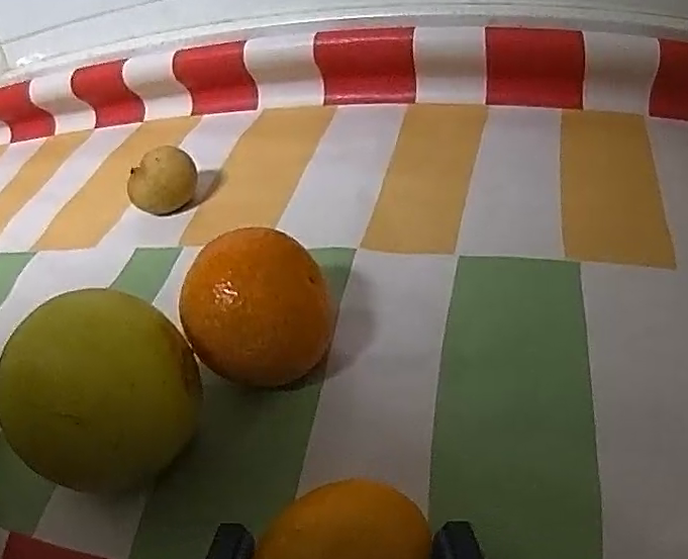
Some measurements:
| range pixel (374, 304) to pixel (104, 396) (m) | 0.086 |
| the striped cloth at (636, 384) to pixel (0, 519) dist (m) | 0.174 |
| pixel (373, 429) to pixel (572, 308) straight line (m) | 0.069 |
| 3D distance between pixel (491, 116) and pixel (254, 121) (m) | 0.110 |
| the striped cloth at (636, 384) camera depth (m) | 0.147 |
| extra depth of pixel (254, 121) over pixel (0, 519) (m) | 0.149 |
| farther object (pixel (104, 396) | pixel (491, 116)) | pixel (491, 116) |
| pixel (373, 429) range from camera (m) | 0.149 |
